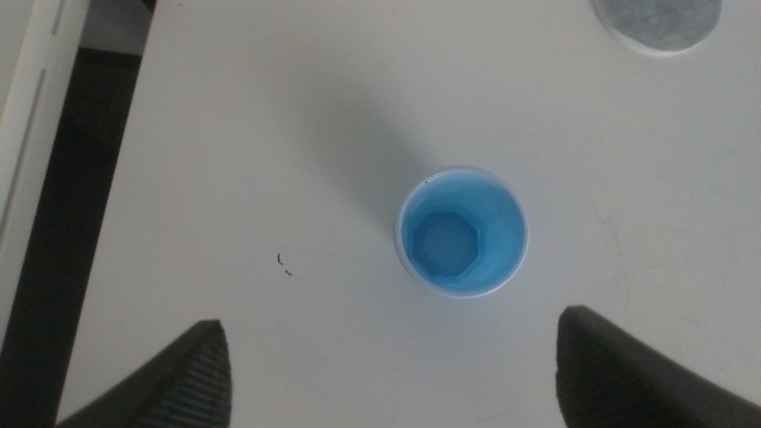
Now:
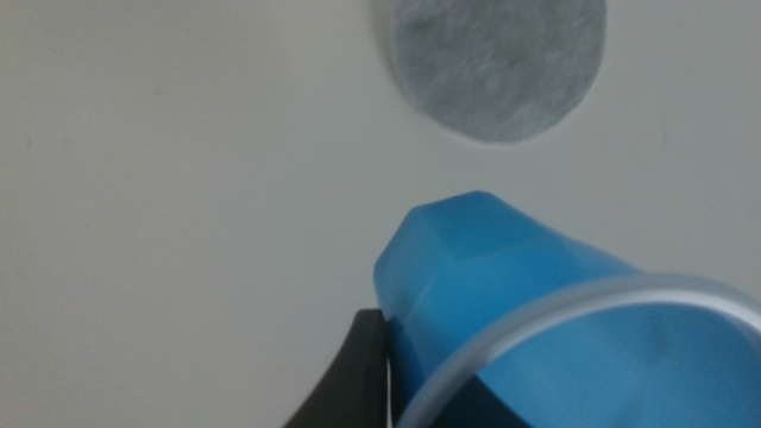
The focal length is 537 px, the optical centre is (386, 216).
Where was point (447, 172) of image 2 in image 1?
[623, 64]
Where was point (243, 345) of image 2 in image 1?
[485, 141]
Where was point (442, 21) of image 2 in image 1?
out of view
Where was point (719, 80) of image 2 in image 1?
out of view
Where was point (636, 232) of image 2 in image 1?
[742, 120]
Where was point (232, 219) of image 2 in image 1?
[491, 69]
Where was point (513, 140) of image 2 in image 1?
[666, 50]
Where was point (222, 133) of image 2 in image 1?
[494, 23]
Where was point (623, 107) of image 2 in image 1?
[736, 46]
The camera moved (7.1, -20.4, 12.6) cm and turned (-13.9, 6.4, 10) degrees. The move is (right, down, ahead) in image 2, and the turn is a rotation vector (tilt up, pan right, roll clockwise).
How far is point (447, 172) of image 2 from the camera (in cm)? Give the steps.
Same point in image 1: (623, 64)
Lens distortion: small
Corrected for the turn = (623, 64) rotated by (13.9, -6.4, -10) degrees = (533, -118)
Parallax in y = -118 - 172 = -290 px
Pixels from centre = -118 - 216 = -334 px
Depth = (focal length * move down - pixels from centre * move ahead) / parallax = (537 * (-20.4) - (-334) * 12.6) / (-290) = (-10954.8 - (-4208.4)) / (-290) = -6746.4 / (-290) = 23.3 cm
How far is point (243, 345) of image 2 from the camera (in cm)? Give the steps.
Same point in image 1: (485, 141)
Lens distortion: small
Corrected for the turn = (485, 141) rotated by (13.9, -6.4, -10) degrees = (402, -9)
Parallax in y = -9 - 345 = -354 px
Pixels from centre = -9 - 216 = -225 px
Depth = (focal length * move down - pixels from centre * move ahead) / parallax = (537 * (-20.4) - (-225) * 12.6) / (-354) = (-10954.8 - (-2835)) / (-354) = -8119.8 / (-354) = 22.9 cm
